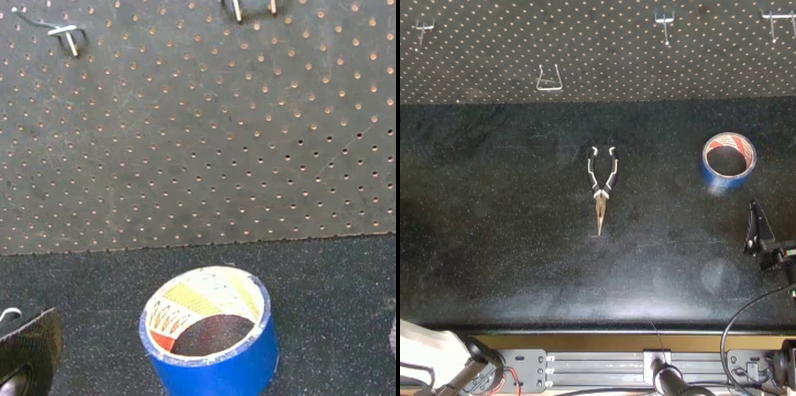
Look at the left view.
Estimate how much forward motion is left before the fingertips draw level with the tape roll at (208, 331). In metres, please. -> 0.136 metres
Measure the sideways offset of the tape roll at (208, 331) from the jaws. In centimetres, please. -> left: 1.8 centimetres
